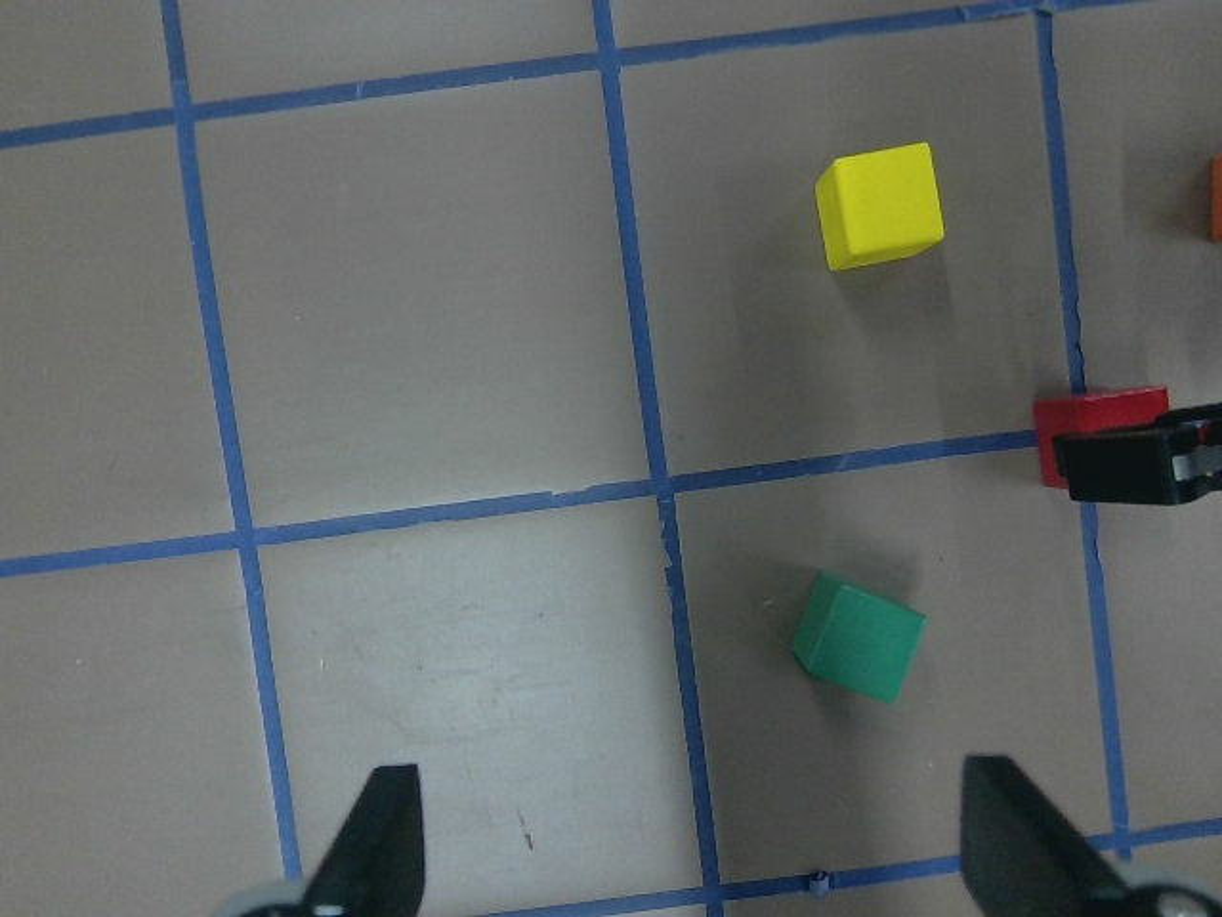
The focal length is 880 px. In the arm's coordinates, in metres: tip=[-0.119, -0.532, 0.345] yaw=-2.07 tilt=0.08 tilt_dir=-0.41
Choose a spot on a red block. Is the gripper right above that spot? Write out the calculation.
Red block: pixel (1096, 411)
Going straight down, the gripper lands at: (643, 548)
Gap right in the image ≈ 0.233 m
Gap up in the image ≈ 0.074 m
Image right, in the arm's axes = (cos(yaw), sin(yaw)) = (cos(-2.07), sin(-2.07)) = (-0.479, -0.878)
Image up, in the arm's axes = (-sin(yaw), cos(yaw)) = (0.878, -0.479)
Move = gap right × image right + gap up × image up = 0.233 × (-0.479, -0.878) + 0.074 × (0.878, -0.479) = (-0.047, -0.240) m
Goal = tip + move = (-0.119, -0.532) + (-0.047, -0.240) = (-0.166, -0.772) m
Distance to move = √((-0.047)² + (-0.240)²) = 0.245 m
Lined up (within 0.02 m)? 0.245 ≥ 0.02, so no
